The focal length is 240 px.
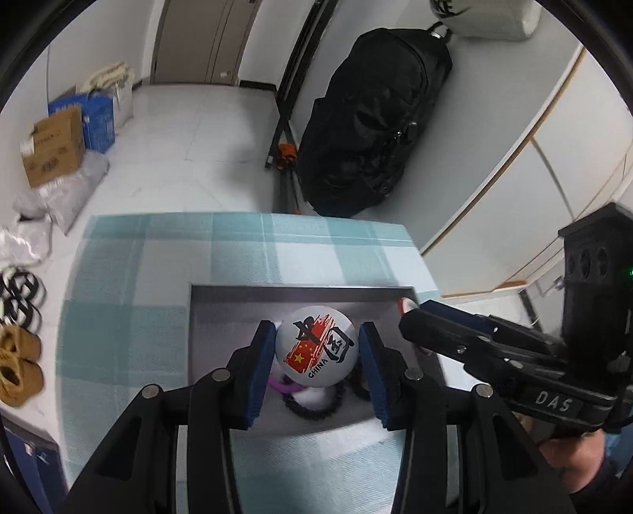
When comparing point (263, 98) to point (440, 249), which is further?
point (263, 98)

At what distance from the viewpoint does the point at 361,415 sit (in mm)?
184

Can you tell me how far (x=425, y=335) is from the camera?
120mm

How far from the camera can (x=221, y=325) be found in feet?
0.622

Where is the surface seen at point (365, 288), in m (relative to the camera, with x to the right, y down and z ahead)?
(0.039, 0.015, 0.189)

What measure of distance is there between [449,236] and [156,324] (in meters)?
0.488

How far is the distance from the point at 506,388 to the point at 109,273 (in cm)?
29.5

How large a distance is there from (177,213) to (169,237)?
0.119 feet

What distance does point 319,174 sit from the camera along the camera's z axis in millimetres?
482

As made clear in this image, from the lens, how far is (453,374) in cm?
23.9

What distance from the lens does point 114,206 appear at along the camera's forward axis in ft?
2.140

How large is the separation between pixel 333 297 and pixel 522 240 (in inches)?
28.61

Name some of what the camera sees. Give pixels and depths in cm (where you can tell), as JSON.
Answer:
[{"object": "large black bag", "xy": [376, 118], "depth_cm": 34.1}, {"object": "purple band", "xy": [282, 387]}, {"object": "white badge", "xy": [317, 352], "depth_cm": 11.5}]

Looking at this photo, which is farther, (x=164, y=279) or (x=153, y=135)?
(x=153, y=135)

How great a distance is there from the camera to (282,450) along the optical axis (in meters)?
0.148

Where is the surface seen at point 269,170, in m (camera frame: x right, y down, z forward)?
(-0.217, -0.463, 1.057)

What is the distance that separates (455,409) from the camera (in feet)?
0.204
